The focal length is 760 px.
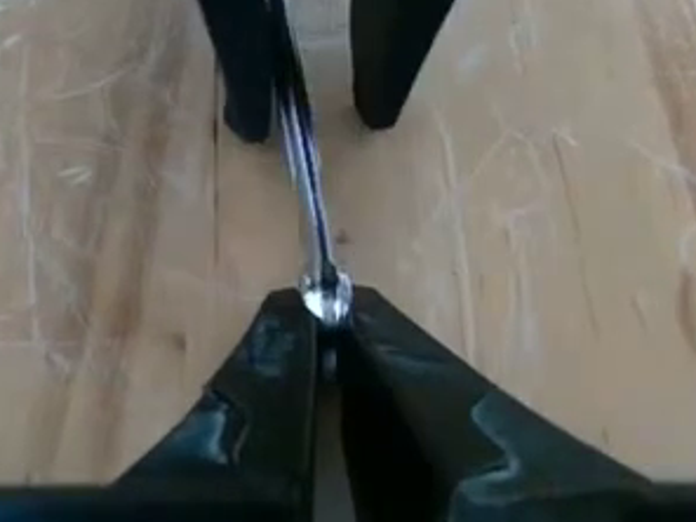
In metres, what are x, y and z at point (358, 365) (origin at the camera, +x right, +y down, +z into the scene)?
(0.001, 0.012, 0.088)

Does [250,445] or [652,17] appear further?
[652,17]

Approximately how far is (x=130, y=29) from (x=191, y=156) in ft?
0.095

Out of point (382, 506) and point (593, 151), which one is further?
point (593, 151)

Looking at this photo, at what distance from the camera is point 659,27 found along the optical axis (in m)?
0.167

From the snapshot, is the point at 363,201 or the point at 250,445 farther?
the point at 363,201

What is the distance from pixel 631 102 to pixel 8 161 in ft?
0.382

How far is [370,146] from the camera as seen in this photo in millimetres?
133

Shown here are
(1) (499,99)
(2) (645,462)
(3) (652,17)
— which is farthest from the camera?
(3) (652,17)

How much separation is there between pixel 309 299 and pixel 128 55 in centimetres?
5.7

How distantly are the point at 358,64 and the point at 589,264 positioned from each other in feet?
0.167

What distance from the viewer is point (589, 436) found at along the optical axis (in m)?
0.120

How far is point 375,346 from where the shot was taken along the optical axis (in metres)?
0.087

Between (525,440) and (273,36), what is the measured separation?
0.273 ft

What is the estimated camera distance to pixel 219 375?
79 mm

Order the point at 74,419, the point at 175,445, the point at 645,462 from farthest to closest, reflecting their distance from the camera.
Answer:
the point at 645,462
the point at 74,419
the point at 175,445

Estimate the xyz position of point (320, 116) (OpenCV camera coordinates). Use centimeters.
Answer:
(-0.5, -2.6, 13.3)

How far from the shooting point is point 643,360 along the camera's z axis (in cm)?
12.8

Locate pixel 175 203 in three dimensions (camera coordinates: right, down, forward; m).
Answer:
(-0.028, -0.009, 0.118)

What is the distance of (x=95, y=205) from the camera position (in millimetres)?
114

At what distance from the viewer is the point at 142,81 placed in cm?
12.6

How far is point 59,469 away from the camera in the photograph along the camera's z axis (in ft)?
0.316
